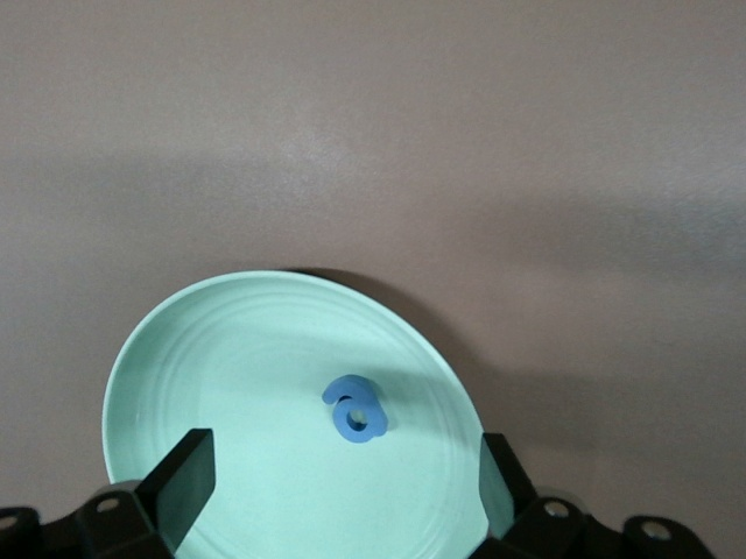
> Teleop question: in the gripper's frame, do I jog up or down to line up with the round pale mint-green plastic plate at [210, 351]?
up
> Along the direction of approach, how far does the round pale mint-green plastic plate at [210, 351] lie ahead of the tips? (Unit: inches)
3.0
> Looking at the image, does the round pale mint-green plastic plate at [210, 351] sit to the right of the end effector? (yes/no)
no
